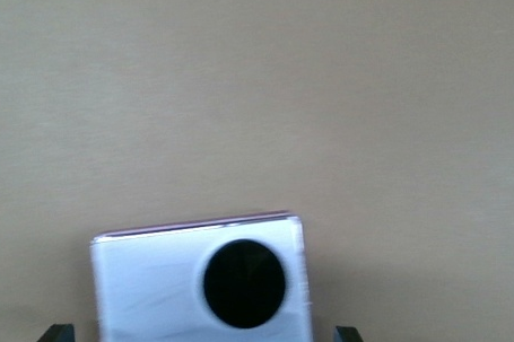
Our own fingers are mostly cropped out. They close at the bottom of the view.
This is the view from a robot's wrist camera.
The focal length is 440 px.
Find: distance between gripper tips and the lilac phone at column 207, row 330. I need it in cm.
1.1
